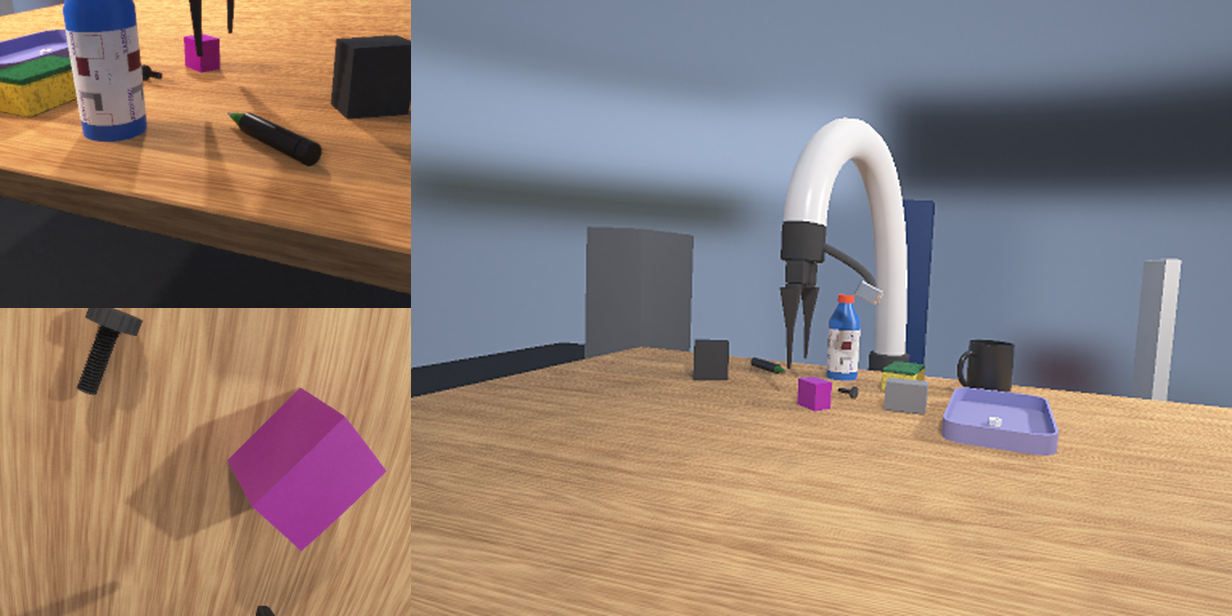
> Estimate depth: the bolt at (x=105, y=342).
Relative to the camera, the bolt at (x=105, y=342) sits at a depth of 0.137 m.
> Need the farther of the point at (x=326, y=556) and the block at (x=304, y=467) from the camera.
Measured from the camera, the farther of the point at (x=326, y=556) and the block at (x=304, y=467) is the point at (x=326, y=556).
> i need the depth for the point at (x=157, y=358)
The picture puts the point at (x=157, y=358) at a depth of 0.154 m.
> Could you estimate how far the point at (x=102, y=485) is from the camera?
In camera coordinates, the point at (x=102, y=485) has a depth of 0.170 m.
> Find the depth of the point at (x=209, y=327).
The distance from the camera to the point at (x=209, y=327) is 0.152 m.
> How far back from the lens is the point at (x=366, y=493)?
The camera is separated from the point at (x=366, y=493) by 0.195 m.
